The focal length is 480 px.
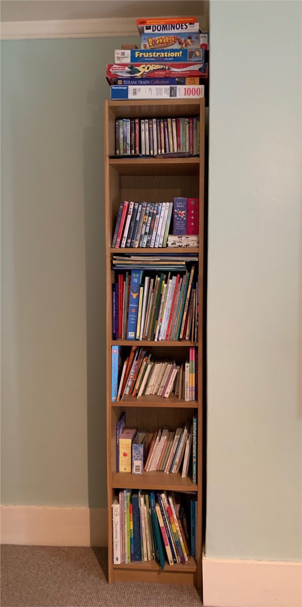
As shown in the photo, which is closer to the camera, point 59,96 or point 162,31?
point 162,31

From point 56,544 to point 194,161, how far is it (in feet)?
6.35

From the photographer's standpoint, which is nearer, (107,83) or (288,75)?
(288,75)

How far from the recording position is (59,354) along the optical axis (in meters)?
2.38

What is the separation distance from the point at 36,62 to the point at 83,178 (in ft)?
1.94

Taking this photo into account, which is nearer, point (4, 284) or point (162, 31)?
point (162, 31)

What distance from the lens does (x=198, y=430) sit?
1.98 m

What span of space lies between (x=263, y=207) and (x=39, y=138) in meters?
1.17

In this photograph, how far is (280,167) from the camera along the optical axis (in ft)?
5.93

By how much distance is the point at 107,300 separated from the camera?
198 cm

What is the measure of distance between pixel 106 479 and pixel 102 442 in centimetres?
18

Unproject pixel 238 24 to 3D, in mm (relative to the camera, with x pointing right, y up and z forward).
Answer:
(325, 1036, 1778)

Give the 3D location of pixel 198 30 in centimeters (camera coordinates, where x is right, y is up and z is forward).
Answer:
(19, 107, 189)

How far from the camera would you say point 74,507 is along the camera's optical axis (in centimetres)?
240

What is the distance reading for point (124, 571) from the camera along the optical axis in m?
2.08

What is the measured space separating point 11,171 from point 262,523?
6.37 feet

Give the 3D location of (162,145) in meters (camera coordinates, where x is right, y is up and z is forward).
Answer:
(0.05, 0.65, 1.98)

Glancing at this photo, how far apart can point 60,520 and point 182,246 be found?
1.50 m

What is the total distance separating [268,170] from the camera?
181 centimetres

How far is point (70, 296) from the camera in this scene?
235 centimetres

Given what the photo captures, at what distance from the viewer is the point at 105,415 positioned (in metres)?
2.36
